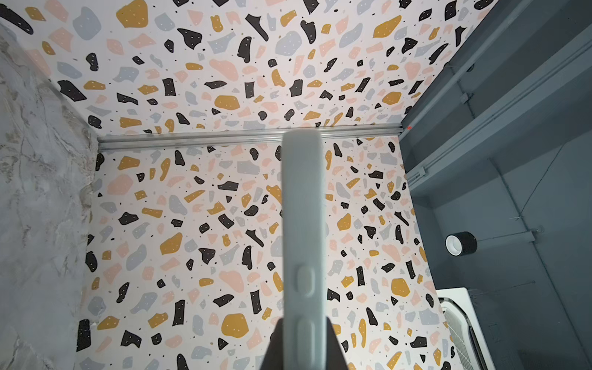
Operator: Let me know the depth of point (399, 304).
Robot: 74 cm
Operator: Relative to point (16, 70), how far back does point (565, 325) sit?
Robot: 157 cm
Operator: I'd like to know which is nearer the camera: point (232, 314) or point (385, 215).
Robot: Point (232, 314)
